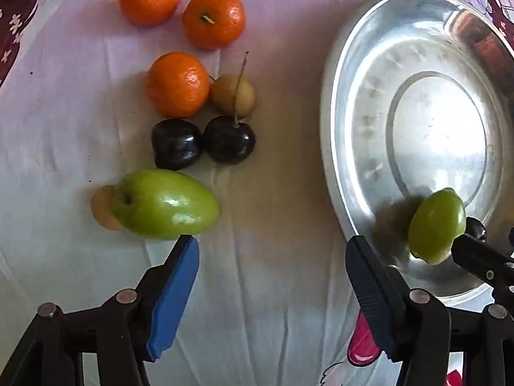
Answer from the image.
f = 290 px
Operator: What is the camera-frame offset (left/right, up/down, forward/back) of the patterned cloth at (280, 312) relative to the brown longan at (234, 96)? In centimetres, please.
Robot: 2.3 centimetres to the right, then 11.0 centimetres down, then 0.7 centimetres forward
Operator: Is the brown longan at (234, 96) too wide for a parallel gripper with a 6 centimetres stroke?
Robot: Nope
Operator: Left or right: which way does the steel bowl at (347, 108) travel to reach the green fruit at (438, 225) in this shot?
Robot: Right
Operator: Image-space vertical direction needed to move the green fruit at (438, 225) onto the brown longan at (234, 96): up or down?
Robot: Up
